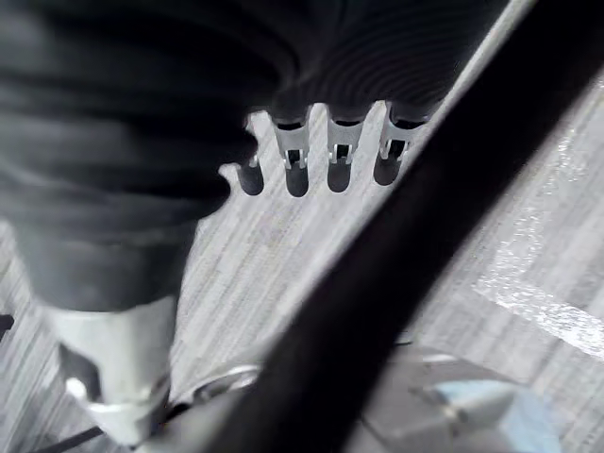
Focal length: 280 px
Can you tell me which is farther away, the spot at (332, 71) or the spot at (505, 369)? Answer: spot at (505, 369)
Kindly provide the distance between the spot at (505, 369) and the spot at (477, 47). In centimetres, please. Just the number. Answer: 58.0
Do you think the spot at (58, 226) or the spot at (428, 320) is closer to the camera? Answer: spot at (58, 226)
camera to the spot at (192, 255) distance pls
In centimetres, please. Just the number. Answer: 75.2
